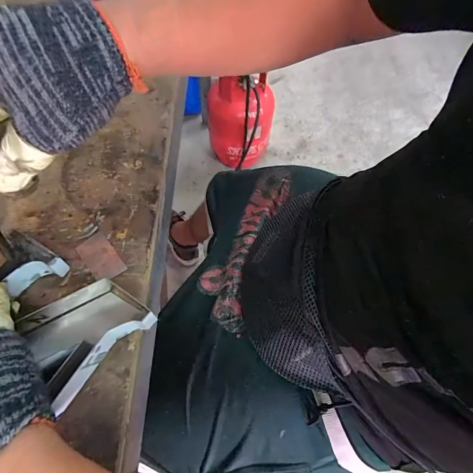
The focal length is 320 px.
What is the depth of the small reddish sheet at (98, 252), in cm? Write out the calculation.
Endpoints: (87, 238), (113, 277)
Actual size ≈ 4.0 cm
Apparent size = sqrt((113 - 87)^2 + (277 - 238)^2) = 47 px
Distance from the camera = focal length * actual size / apparent size = 320 * 4.0 / 47 = 27.2 cm
